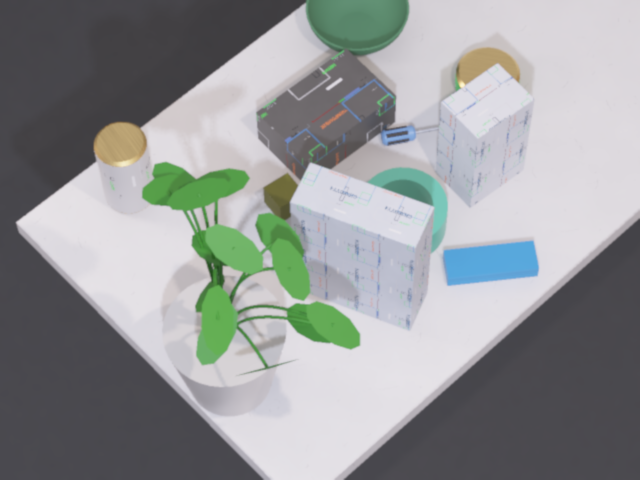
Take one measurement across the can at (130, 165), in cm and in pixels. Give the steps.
True size ≈ 6.5 cm
Edges: (99, 172), (150, 162)
Size in pixels = √((150 − 99)² + (172 − 162)²) = 52 px
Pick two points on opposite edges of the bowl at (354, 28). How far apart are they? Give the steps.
True size ≈ 12.4 cm
Edges: (311, 28), (403, 28)
Size in pixels = 403 − 311 = 92 px
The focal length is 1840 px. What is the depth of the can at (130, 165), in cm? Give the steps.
Distance = focal length × true size / size in pixels = 1840 × 6.5 / 52 = 230.0 cm
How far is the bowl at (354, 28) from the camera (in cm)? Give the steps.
Distance = focal length × true size / size in pixels = 1840 × 12.4 / 92 = 248.0 cm
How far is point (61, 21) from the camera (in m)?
3.335
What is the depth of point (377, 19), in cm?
251.3
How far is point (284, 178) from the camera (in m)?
2.349
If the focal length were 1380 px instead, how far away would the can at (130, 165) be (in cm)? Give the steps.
Distance = focal length × true size / size in pixels = 1380 × 6.5 / 52 = 172.5 cm
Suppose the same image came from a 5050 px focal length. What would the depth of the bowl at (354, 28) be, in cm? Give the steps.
Distance = focal length × true size / size in pixels = 5050 × 12.4 / 92 = 680.7 cm
